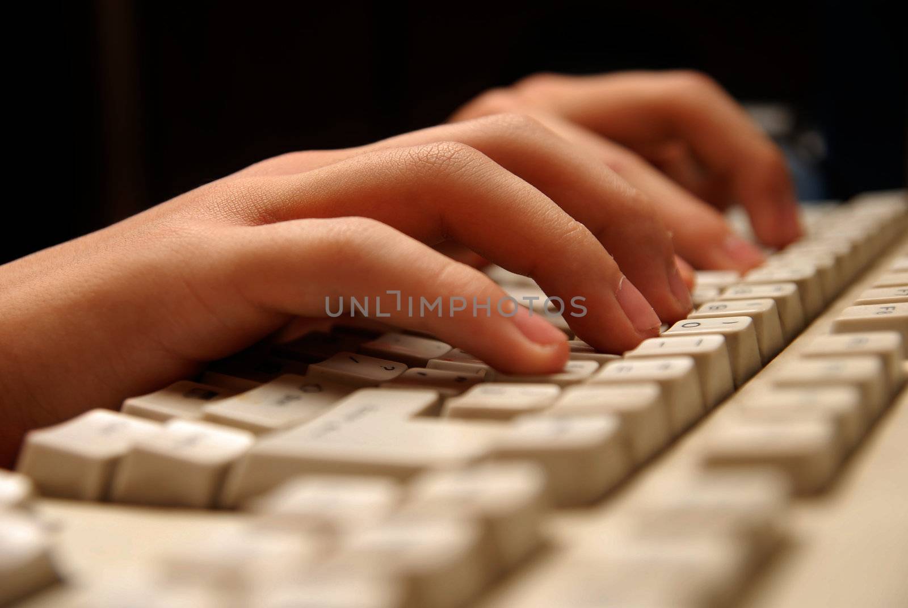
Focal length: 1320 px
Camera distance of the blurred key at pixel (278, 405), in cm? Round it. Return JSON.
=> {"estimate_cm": 18}
